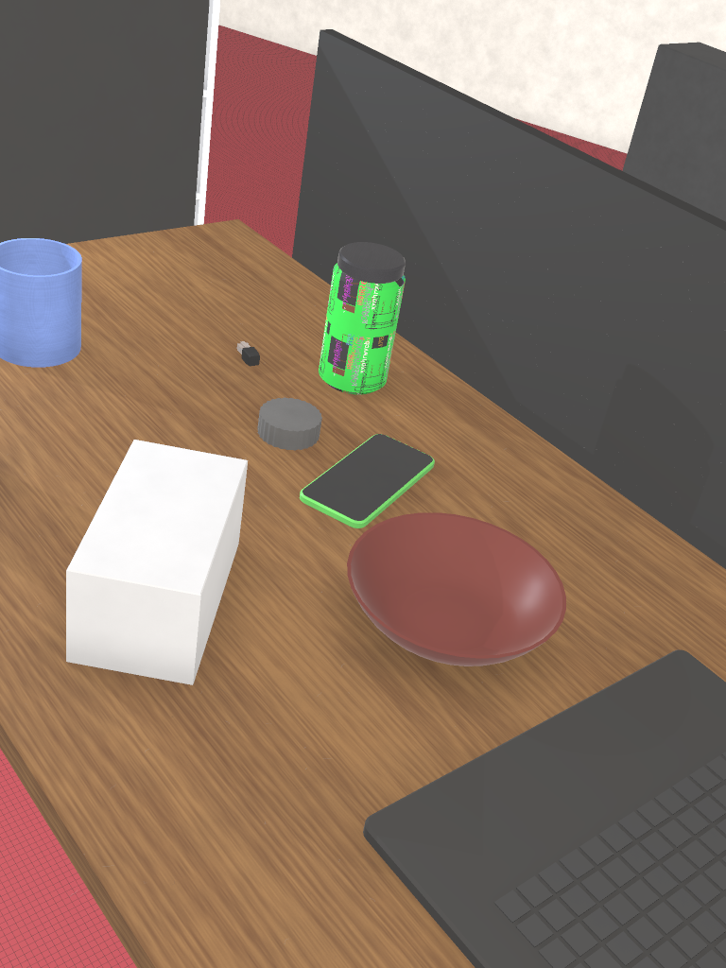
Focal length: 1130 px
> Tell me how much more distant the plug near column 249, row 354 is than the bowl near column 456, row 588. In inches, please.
~10 in.
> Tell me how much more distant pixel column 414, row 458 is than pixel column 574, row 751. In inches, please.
~11 in.
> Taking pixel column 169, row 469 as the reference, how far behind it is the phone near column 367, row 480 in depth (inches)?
~7 in.
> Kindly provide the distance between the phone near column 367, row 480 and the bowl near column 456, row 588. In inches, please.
~6 in.
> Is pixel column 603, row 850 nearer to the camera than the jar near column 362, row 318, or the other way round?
Pixel column 603, row 850.
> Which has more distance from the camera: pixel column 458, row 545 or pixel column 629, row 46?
Pixel column 629, row 46.
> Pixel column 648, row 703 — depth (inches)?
~33 in.
